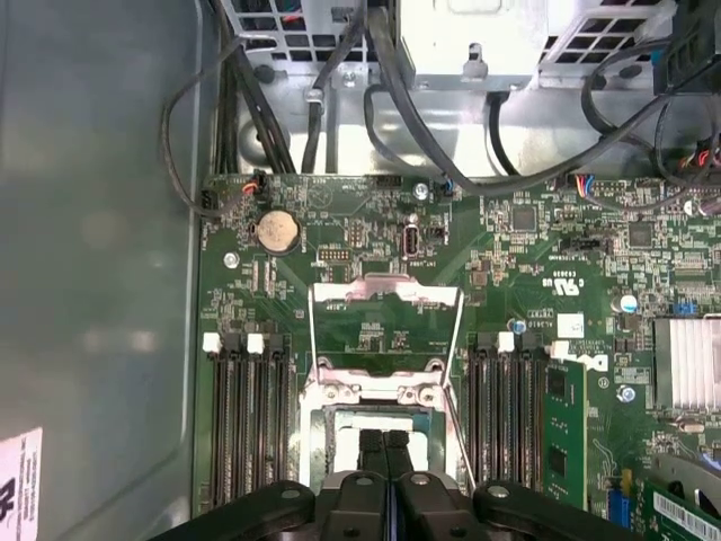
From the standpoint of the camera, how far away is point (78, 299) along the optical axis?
131 millimetres

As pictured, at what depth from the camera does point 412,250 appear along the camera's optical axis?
21.1 centimetres

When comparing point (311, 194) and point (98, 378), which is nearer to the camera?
point (98, 378)

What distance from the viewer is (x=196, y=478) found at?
8.49 inches

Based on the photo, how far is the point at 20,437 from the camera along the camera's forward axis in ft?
0.365

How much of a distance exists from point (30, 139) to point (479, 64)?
0.429 ft

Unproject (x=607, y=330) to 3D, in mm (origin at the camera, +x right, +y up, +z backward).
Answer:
(123, -27, -218)

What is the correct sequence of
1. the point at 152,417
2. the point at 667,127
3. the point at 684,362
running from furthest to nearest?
the point at 667,127 → the point at 684,362 → the point at 152,417

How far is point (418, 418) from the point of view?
0.210 meters

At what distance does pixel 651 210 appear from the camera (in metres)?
0.222

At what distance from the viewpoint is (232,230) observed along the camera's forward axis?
22.5cm

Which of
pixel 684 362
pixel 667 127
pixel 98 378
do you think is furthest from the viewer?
pixel 667 127

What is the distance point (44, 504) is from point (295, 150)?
187 mm

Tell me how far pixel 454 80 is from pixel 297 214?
0.104m

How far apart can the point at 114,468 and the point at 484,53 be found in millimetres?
189

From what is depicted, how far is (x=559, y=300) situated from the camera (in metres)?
0.220

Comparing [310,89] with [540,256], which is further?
[310,89]

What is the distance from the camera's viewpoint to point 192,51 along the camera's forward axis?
21.8cm

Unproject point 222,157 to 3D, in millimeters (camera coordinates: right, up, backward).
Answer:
(-73, 64, -240)

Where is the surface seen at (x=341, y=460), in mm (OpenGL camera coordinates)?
(-7, -86, -208)

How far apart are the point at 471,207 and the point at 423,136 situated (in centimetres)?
6.3

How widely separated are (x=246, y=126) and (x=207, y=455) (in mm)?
172

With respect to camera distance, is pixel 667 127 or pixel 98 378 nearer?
pixel 98 378
